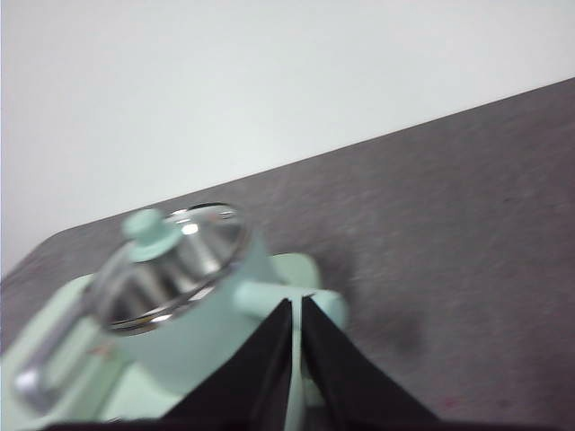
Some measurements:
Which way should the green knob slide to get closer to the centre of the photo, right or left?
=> right
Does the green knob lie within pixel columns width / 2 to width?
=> no
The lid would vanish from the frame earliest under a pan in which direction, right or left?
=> right
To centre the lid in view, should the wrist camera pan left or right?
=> left
